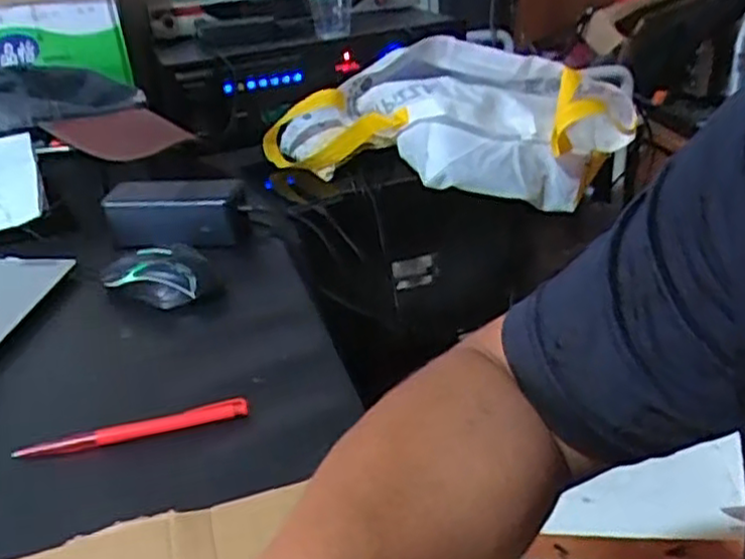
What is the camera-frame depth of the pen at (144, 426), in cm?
46.0
